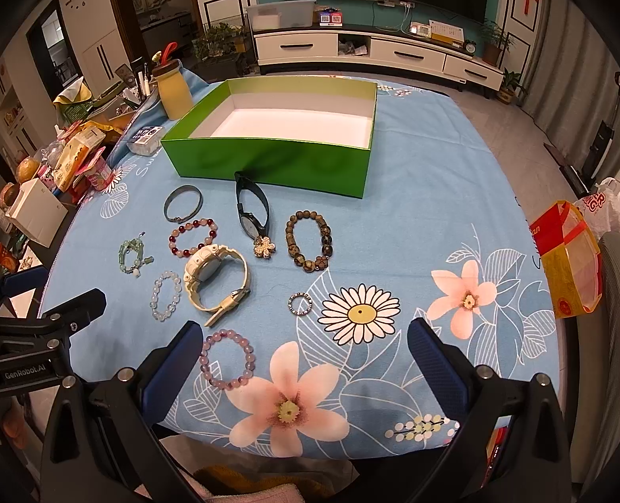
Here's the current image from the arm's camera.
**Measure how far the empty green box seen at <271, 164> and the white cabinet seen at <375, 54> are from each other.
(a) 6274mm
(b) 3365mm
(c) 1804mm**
c

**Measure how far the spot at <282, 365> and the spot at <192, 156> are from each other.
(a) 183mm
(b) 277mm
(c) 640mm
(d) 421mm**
b

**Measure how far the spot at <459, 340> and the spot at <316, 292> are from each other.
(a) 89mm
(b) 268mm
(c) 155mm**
c

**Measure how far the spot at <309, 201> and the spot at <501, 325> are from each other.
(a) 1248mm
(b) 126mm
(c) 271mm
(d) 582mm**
c

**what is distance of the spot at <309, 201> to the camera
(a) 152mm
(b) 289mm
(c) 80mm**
b

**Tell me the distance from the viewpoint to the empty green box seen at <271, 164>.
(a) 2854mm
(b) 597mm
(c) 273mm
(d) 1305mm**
c

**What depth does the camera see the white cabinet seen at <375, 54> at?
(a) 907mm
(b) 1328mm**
b

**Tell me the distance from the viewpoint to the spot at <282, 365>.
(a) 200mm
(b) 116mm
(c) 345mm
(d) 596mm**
a

